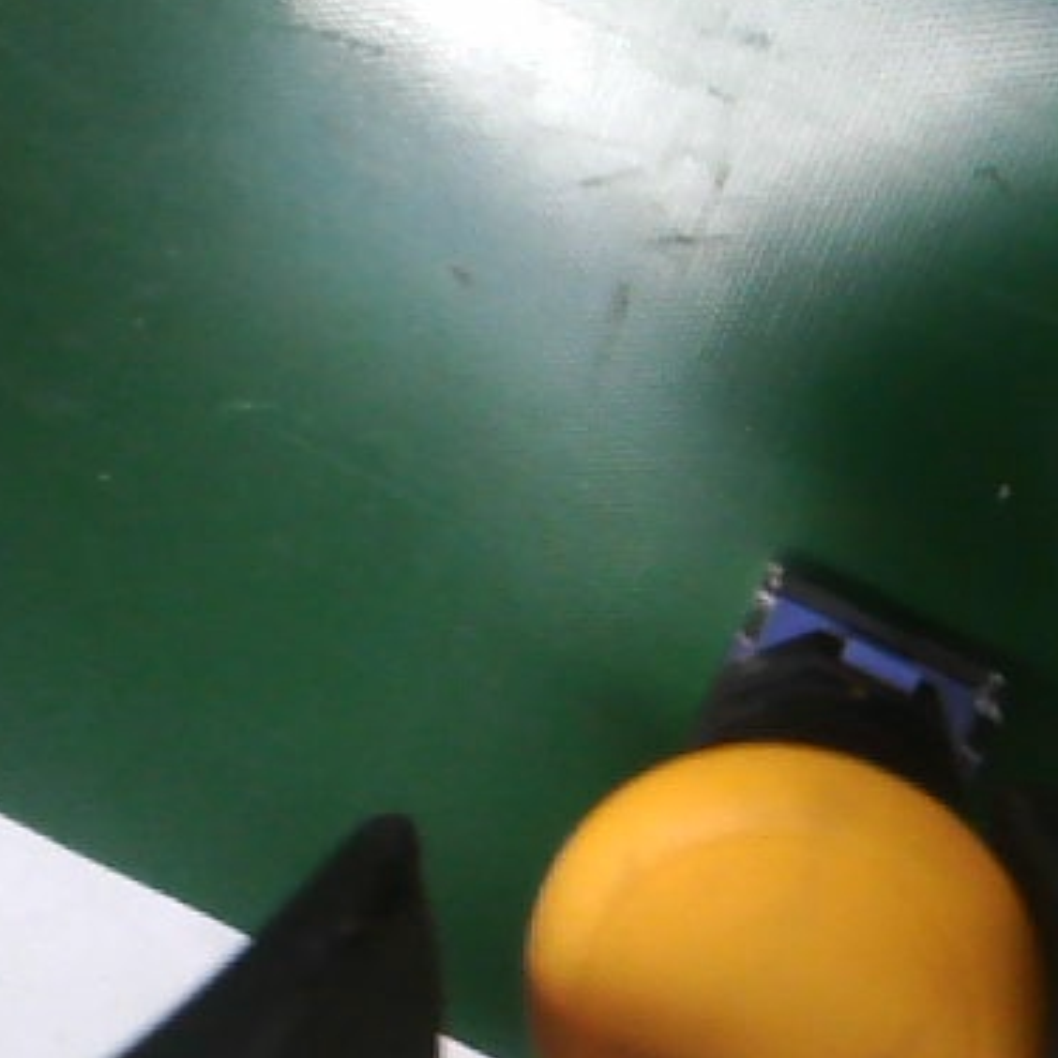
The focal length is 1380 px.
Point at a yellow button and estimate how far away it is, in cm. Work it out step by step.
Pixel: (786, 983)
Opposite edges: (530, 991), (1039, 991)
Span in the image = 1039 - 530 = 509 px
Physical span ≈ 3.5 cm
Depth = focal length · physical span / span in the image = 1380 · 3.5 / 509 = 9.5 cm
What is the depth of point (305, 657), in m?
0.179
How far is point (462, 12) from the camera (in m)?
0.164
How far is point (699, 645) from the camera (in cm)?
17.2
